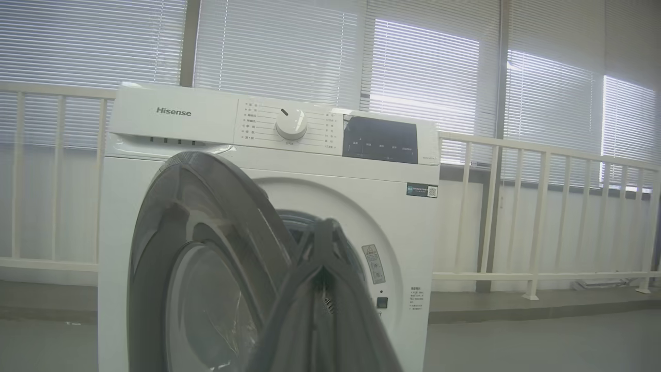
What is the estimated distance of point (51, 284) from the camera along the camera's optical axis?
126.8 cm

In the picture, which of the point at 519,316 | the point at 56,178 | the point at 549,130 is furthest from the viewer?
the point at 549,130

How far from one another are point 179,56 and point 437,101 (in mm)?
1496

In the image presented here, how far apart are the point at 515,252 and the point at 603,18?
184.5 centimetres

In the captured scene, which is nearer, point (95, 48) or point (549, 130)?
point (95, 48)

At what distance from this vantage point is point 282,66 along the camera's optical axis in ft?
4.71

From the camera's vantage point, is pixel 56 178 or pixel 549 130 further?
pixel 549 130

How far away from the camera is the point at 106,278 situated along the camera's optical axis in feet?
1.30

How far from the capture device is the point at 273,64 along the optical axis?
1.43 meters

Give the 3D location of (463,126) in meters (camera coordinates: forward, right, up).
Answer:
(1.595, 0.825, 0.454)

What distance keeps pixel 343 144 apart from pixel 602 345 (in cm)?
162.7

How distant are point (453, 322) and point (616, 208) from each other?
1.42 m

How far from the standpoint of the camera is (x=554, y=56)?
1.66 meters

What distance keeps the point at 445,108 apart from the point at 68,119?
2.04 m

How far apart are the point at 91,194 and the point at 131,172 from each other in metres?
1.16

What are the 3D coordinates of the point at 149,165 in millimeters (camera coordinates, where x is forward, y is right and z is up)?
(404, -296, 55)

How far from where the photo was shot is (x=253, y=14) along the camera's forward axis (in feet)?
4.57

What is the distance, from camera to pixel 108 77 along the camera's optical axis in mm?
1277

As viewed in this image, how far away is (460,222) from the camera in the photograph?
4.941ft

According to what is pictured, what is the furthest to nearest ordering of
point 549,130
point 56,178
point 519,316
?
point 549,130
point 519,316
point 56,178

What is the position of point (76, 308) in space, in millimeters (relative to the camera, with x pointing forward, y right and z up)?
(1096, -1167, -499)

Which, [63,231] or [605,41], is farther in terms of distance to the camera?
[605,41]

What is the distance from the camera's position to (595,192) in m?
1.60
